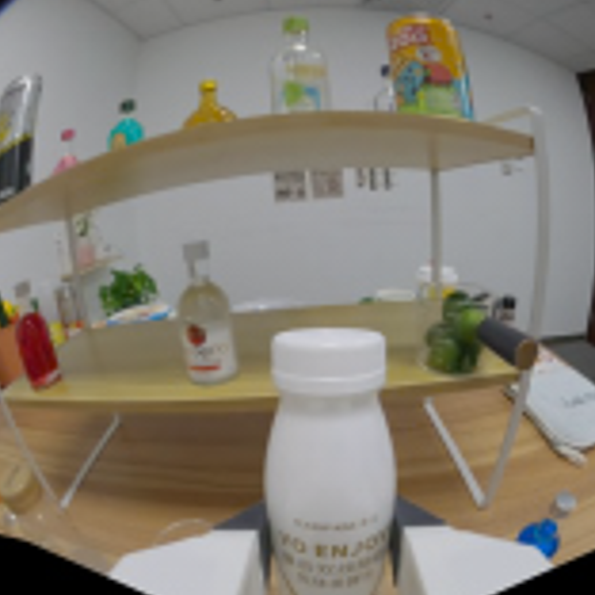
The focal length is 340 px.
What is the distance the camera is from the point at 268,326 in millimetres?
342

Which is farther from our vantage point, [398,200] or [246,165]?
[398,200]

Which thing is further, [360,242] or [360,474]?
[360,242]

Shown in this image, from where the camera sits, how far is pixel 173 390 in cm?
22.2

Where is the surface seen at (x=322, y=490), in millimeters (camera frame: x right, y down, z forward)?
(6, 54, 83)

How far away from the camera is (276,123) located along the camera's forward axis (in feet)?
0.541

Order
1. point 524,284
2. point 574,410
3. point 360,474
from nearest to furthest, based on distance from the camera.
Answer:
point 360,474 < point 574,410 < point 524,284

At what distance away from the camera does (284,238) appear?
6.563ft

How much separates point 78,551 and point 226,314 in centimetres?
22.5

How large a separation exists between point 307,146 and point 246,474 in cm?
33.5

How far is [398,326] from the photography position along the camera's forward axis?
312 millimetres

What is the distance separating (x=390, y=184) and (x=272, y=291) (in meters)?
0.988

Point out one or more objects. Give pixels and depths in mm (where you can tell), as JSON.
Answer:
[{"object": "red label", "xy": [207, 329], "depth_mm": 214}, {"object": "top shelf", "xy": [257, 154]}, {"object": "white bottle", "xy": [329, 478], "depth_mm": 83}, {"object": "dark green jar", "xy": [459, 337], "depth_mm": 199}, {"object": "paper", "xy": [570, 410], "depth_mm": 327}, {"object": "red bottle", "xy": [32, 345]}]

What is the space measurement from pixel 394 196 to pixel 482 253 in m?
0.723

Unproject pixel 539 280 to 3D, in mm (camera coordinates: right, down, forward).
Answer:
(160, -17, 179)

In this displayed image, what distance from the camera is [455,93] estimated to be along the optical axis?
0.163 metres

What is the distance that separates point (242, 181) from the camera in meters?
1.911

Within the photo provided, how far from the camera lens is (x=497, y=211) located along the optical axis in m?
1.915
